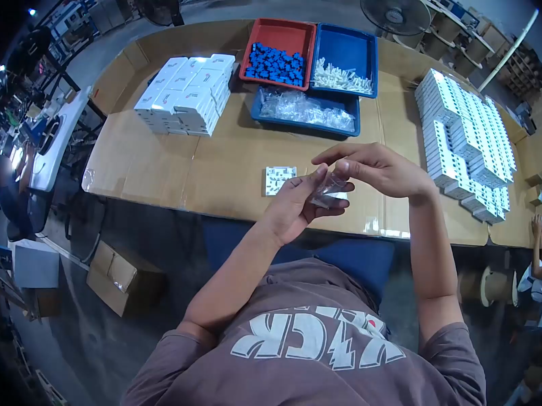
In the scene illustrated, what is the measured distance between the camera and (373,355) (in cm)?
19.6

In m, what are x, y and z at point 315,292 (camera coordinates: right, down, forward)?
(0.076, 0.155, 0.333)

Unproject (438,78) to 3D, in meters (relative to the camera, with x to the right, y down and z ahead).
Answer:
(0.645, -0.502, 0.508)

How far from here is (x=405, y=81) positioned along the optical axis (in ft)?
2.278

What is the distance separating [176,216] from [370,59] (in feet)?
4.662

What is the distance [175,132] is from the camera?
654mm

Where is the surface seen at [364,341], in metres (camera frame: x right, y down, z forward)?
(0.126, 0.192, 0.221)

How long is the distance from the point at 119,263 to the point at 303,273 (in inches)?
41.41

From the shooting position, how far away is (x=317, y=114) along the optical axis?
61.6 centimetres

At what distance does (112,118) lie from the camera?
0.701m

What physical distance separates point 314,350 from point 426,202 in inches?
10.39

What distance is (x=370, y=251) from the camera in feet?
1.812

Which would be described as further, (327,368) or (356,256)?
(356,256)

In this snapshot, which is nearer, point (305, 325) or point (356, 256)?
point (305, 325)

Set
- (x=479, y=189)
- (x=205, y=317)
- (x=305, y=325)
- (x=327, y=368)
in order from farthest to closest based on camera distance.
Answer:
(x=479, y=189) → (x=205, y=317) → (x=305, y=325) → (x=327, y=368)

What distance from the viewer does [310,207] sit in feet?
1.148

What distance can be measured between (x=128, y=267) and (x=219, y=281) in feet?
2.972

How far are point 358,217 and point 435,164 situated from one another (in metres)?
0.358

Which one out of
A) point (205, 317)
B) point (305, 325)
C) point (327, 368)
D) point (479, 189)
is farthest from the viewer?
point (479, 189)

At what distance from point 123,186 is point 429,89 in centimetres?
122.9

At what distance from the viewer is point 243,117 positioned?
2.167 feet

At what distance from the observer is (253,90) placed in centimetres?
68.8
